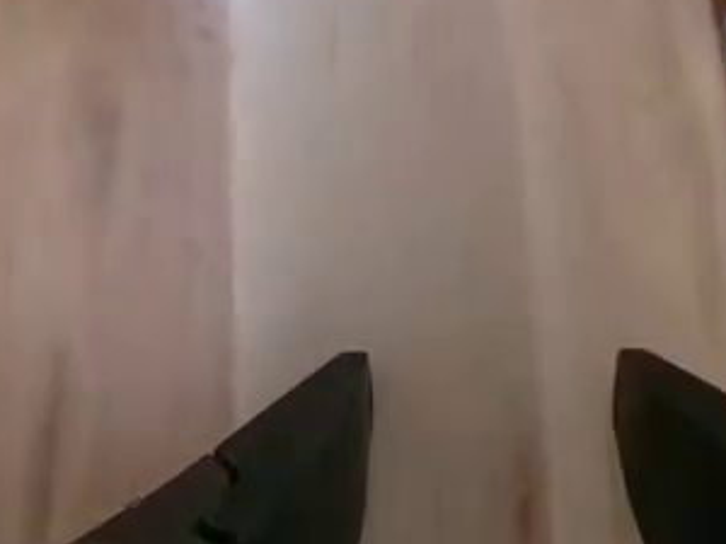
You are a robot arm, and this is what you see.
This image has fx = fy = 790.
Input: Tell me how far into the scene the point at (168, 250) sits, measured from the camera. A rough figure will do.
Output: 110 mm
Input: What's the 3D distance the point at (3, 35) to the point at (180, 177)? A rough figure will do.
Output: 33 mm
Input: Depth estimate for the point at (199, 424), please. A rough figure will do.
Output: 106 mm
Input: Which is the more faraway one, the point at (335, 455) or the point at (100, 264)?
Output: the point at (100, 264)
Input: The point at (3, 35) is how far from the camera? A rough figure will do.
Output: 114 mm
Input: Depth of the point at (180, 177) from the viewer? A rough figure will do.
Output: 112 mm
Input: In this picture, how far from the camera is the point at (228, 354)? A rough figure will do.
Output: 108 mm
Input: Tell me how far it is between the point at (228, 354) and the point at (168, 250). A rough figure will do.
Output: 17 mm
